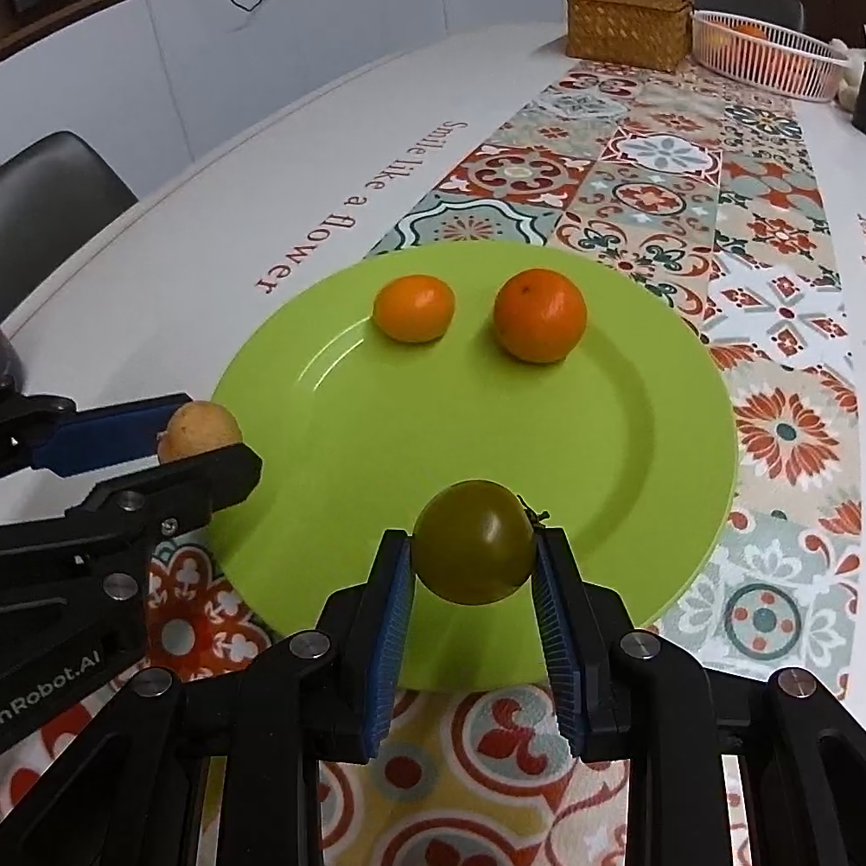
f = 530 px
<question>If the camera had to dodge the green plate located at (x=616, y=440), which way should it dodge, right or left?</question>
<answer>left</answer>
<question>Moving the green plate located at (x=616, y=440) away from the photo's centre by pulling: which side is the puller on, left or right?</question>
<answer>right</answer>
<question>Is `depth(the green fruit located at (x=472, y=538)) - depth(the large orange located at (x=539, y=308))` positive or negative?</question>
<answer>negative</answer>
